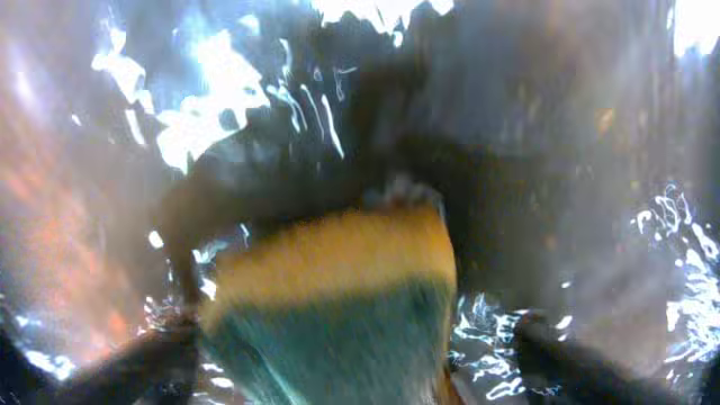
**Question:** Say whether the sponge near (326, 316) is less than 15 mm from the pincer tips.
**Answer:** No.

